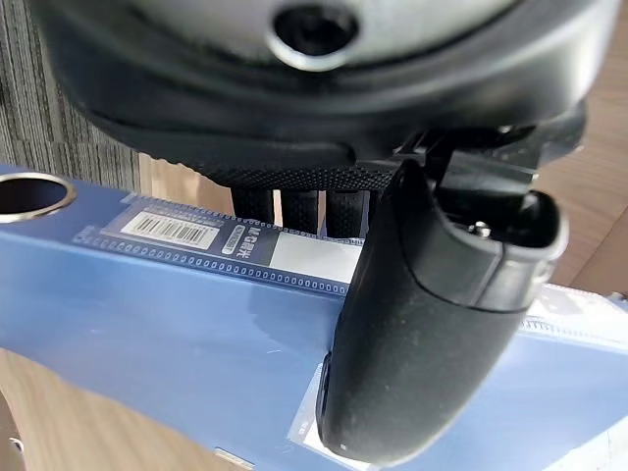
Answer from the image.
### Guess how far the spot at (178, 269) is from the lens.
It's 9.5 centimetres away.

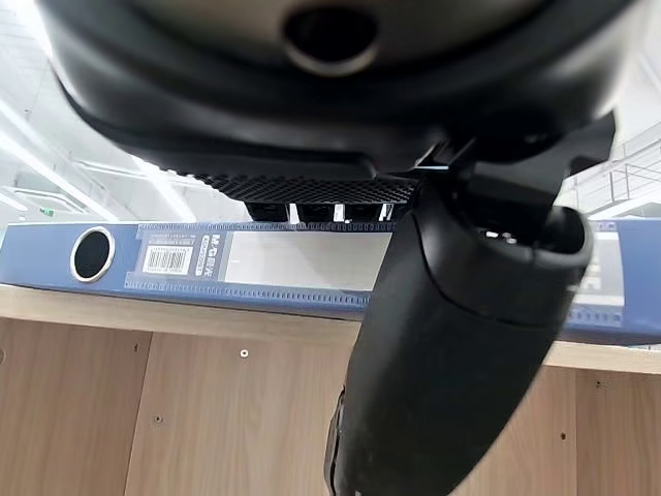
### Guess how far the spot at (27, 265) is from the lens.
It's 17.6 centimetres away.

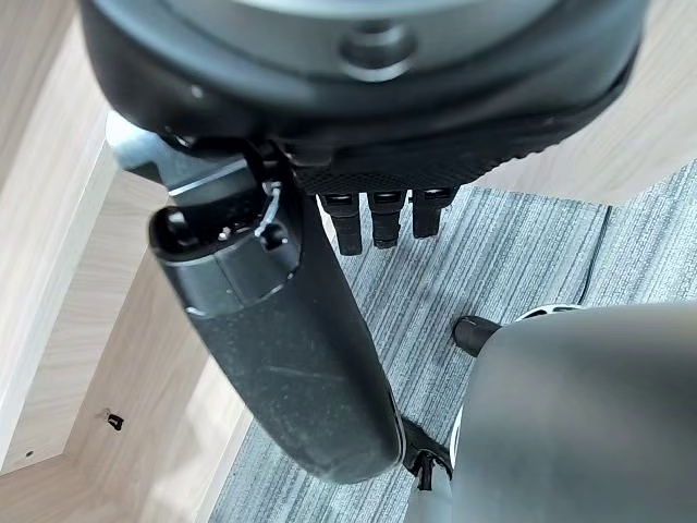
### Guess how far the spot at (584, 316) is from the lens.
It's 13.9 centimetres away.

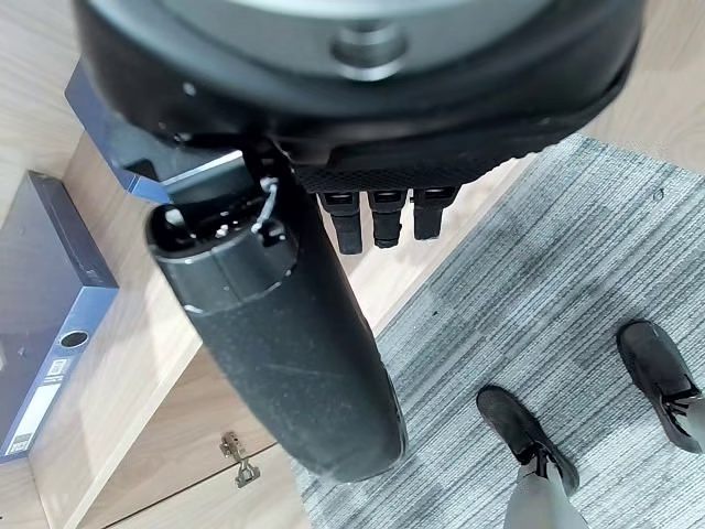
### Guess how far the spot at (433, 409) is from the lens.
It's 67.3 centimetres away.

